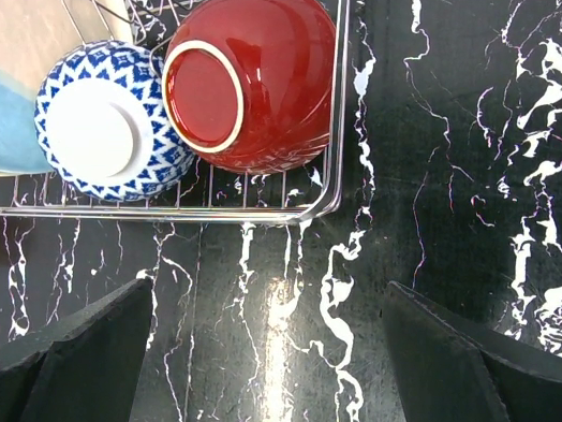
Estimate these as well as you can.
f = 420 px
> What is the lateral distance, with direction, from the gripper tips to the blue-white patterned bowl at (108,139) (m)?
0.097m to the left.
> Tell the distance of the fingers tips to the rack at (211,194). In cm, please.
21.1cm.
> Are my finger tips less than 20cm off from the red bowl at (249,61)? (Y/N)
Y.
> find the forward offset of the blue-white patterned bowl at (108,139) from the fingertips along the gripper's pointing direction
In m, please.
0.135m.
